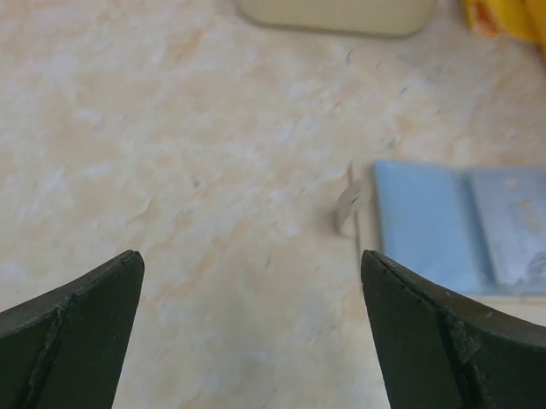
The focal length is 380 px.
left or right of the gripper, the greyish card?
right
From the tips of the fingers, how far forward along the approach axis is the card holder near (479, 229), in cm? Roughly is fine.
8 cm
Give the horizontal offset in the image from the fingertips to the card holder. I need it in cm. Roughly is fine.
right 16 cm
